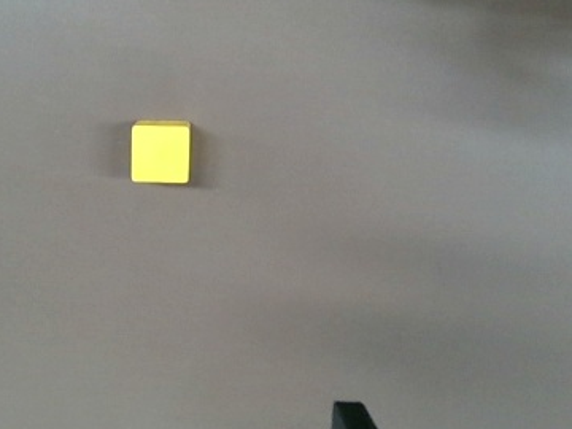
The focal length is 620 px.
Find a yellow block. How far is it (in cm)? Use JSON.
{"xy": [159, 143], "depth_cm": 52.8}
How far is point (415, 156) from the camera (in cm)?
57.5
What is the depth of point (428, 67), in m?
0.557
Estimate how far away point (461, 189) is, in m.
0.581
